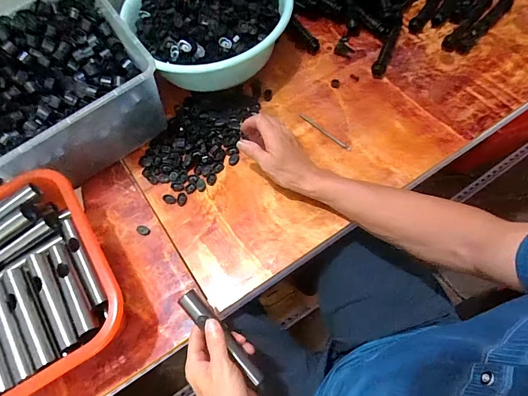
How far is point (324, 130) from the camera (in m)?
0.59
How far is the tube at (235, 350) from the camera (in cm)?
42.9
